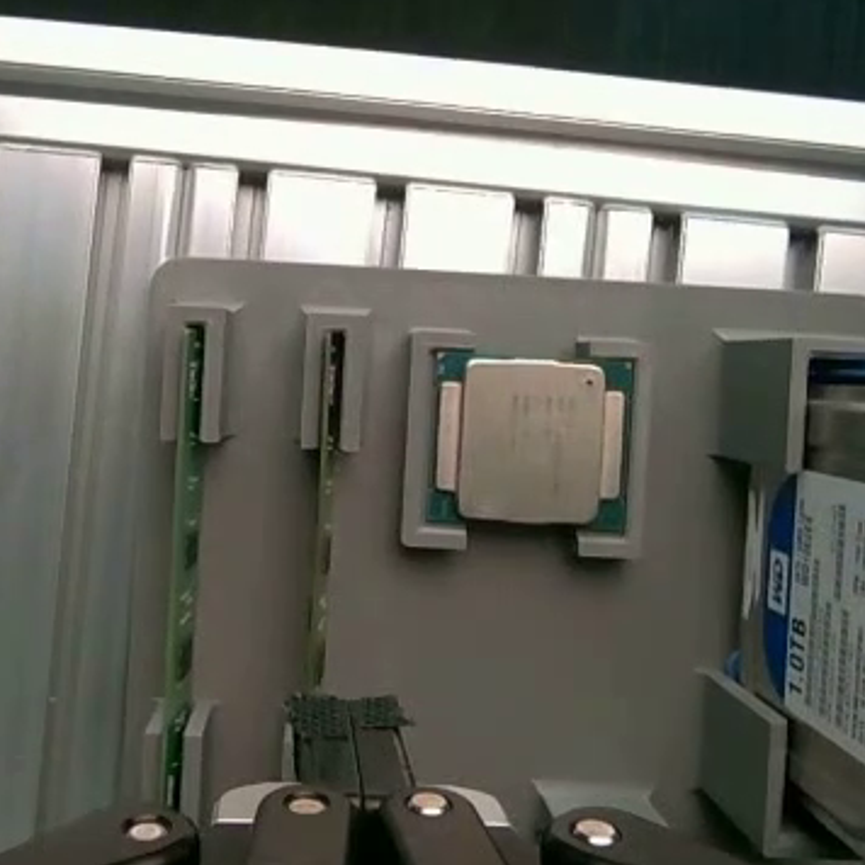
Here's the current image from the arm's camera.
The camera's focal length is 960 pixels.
what depth is the square metal-lidded processor at <530, 450> at -> 25.2 centimetres
Jaw opening for the square metal-lidded processor at <530, 450>? -> 3.7 centimetres
